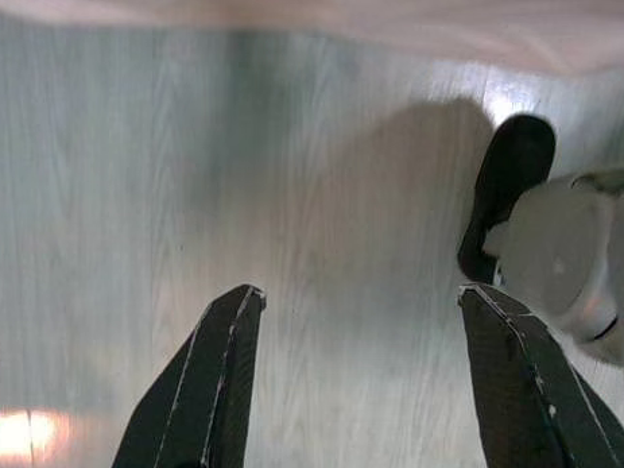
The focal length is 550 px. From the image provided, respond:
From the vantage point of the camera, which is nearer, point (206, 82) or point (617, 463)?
point (617, 463)

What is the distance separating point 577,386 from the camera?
7.7 centimetres

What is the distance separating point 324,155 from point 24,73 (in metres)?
0.35

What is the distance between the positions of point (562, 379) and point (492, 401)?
18 millimetres

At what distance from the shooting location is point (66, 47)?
0.61 m

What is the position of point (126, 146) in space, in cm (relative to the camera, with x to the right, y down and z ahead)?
(-20.9, -9.9, 62.6)

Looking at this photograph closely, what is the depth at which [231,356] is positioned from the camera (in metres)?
0.08

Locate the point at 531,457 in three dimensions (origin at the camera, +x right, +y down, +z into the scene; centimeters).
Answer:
(3.0, 3.1, 7.5)

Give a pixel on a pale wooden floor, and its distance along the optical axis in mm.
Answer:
(57, 205), 657 mm

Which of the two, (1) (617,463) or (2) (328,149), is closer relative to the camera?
(1) (617,463)

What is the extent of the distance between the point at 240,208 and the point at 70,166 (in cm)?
20.2

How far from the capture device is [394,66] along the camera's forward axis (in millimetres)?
571

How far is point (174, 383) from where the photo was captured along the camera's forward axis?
7.9 centimetres

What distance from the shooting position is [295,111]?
594mm

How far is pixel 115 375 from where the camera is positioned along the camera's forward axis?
70.2cm

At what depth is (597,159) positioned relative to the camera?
55.6 centimetres

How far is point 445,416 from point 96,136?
0.53 m
